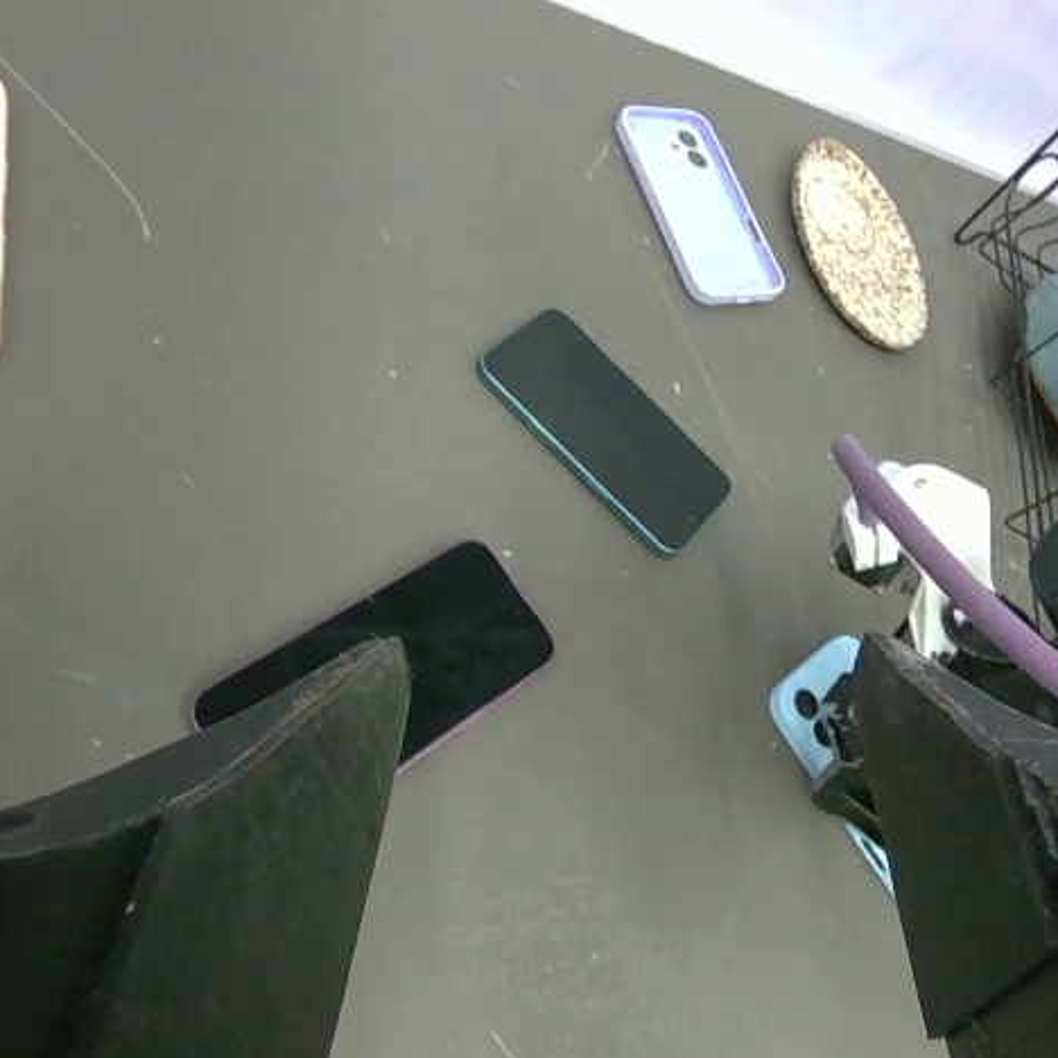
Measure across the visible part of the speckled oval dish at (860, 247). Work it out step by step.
Real size ~ 17.2 cm
Opposite edges: (809, 147), (909, 348)
Apparent size = sqrt((909 - 809)**2 + (348 - 147)**2) = 225 px
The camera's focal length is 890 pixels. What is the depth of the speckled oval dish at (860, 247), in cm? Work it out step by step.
Depth = focal length * real size / apparent size = 890 * 17.2 / 225 = 68.0 cm
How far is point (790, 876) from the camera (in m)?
0.434
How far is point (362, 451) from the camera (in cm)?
41.6
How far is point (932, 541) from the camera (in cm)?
28.9
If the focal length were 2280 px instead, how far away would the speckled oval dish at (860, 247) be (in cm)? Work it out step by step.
Depth = focal length * real size / apparent size = 2280 * 17.2 / 225 = 174.3 cm
